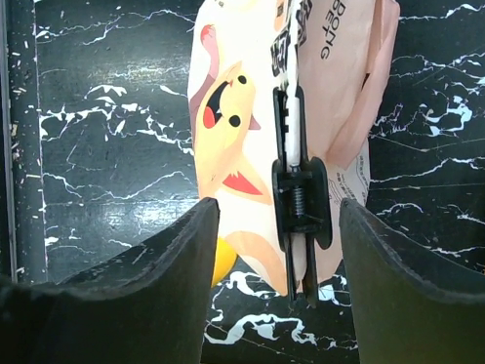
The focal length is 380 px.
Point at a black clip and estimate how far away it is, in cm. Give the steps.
Location: (302, 187)
Endpoints: (273, 199), (327, 194)
Apparent size = sqrt((327 - 273)^2 + (199 - 194)^2) = 54 px
True size: about 2.2 cm
Depth = focal length * true size / apparent size = 380 * 2.2 / 54 = 15.5 cm
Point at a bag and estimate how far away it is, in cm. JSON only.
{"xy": [299, 10], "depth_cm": 16.3}
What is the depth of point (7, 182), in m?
0.359
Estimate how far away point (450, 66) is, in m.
0.338
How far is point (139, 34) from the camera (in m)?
0.351
